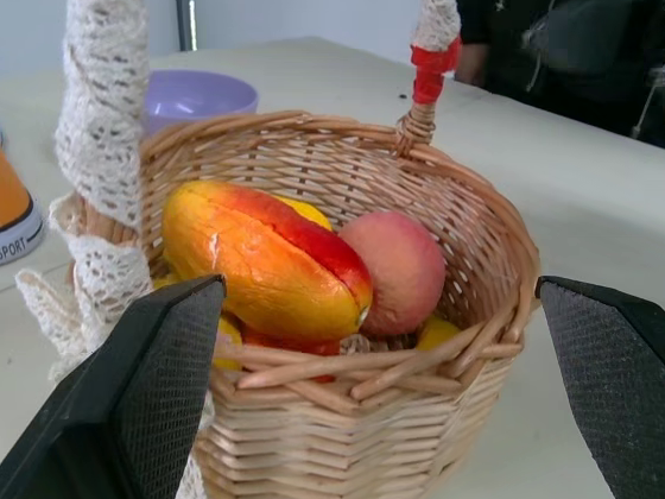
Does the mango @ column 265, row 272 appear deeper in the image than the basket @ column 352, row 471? Yes.
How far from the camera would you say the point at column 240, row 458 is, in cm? Around 13.7 centimeters.
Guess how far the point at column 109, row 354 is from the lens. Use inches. Around 2.6 inches.
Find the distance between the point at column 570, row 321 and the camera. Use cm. Around 8.9 centimeters.
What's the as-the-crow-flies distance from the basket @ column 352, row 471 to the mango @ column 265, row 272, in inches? Around 3.0 inches.
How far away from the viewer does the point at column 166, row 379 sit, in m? Around 0.072 meters.
